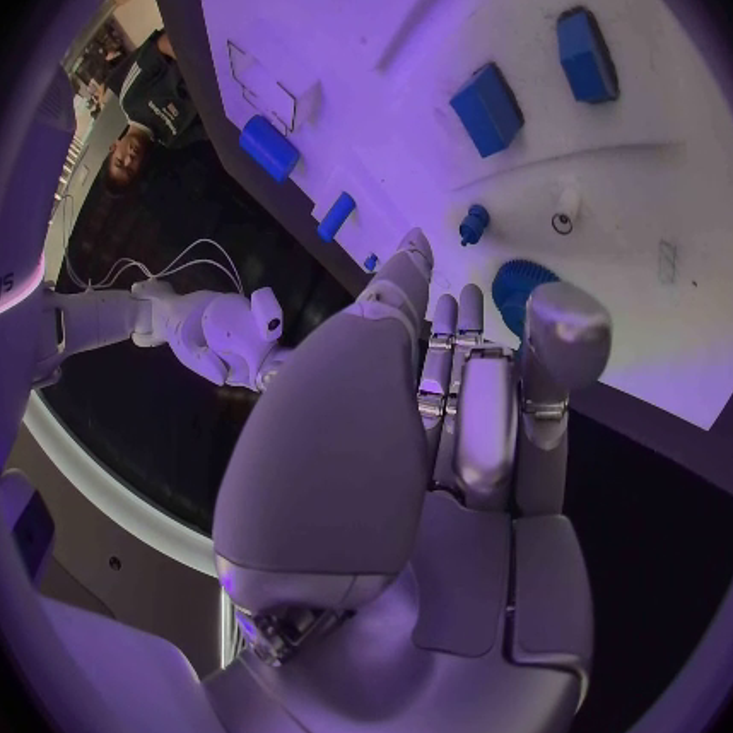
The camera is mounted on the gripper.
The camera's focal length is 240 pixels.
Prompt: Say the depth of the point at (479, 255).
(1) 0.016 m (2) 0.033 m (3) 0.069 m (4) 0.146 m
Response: 4

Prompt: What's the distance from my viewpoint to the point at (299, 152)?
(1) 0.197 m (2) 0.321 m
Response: 1

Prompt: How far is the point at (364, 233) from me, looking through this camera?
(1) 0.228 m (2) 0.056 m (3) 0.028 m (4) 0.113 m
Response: 1

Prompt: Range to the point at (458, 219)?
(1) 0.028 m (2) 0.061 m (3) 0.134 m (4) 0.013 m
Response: 3

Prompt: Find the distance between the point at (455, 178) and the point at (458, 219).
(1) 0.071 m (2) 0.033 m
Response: 2

